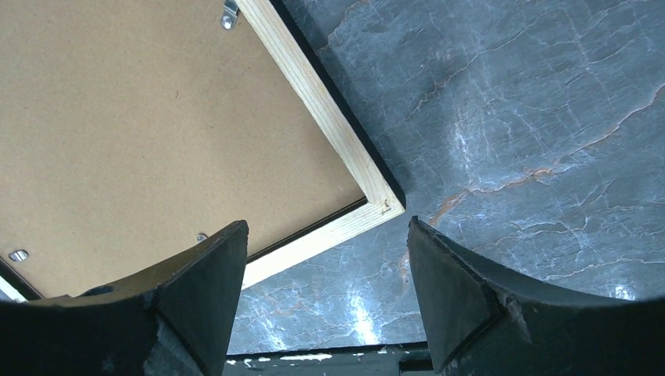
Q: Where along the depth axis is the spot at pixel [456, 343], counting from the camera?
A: 9.2 cm.
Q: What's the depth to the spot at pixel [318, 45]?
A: Roughly 17.8 cm.
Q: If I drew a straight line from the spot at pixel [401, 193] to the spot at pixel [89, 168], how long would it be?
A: Roughly 21.8 cm in a straight line.
